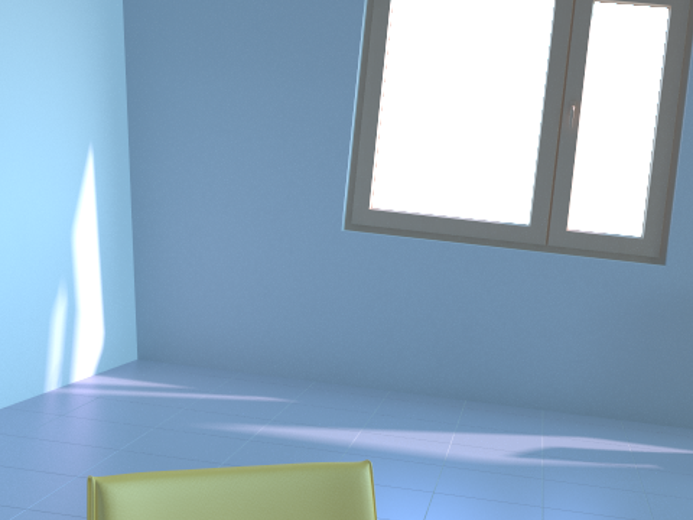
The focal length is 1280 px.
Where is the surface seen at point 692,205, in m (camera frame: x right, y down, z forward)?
(1.54, -0.24, 5.65)

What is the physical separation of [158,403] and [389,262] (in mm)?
1339

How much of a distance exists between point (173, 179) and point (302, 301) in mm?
828

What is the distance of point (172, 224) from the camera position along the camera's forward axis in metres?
6.02

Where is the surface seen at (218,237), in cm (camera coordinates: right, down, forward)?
(-60, -10, 599)

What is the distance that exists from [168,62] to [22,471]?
8.50 feet

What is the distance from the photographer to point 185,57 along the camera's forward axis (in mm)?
5962

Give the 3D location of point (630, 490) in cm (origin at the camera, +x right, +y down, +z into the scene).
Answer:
(99, 80, 444)

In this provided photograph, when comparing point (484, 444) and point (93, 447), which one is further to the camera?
point (484, 444)

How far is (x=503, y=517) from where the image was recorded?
392 centimetres

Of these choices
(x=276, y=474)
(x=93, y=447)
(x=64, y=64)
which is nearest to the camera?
(x=276, y=474)

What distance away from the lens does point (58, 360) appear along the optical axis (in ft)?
17.0

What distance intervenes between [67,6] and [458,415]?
237 centimetres

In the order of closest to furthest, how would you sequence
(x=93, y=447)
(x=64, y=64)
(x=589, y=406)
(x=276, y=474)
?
(x=276, y=474), (x=93, y=447), (x=64, y=64), (x=589, y=406)

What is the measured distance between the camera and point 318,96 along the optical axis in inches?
231

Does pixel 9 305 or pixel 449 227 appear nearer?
pixel 9 305

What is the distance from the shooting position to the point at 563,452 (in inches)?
195

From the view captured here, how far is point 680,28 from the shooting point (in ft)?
18.6

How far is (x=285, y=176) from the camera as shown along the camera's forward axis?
593cm

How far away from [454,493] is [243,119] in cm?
241

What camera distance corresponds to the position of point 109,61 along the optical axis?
5784mm

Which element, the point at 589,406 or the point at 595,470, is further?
the point at 589,406

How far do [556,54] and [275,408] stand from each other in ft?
6.68
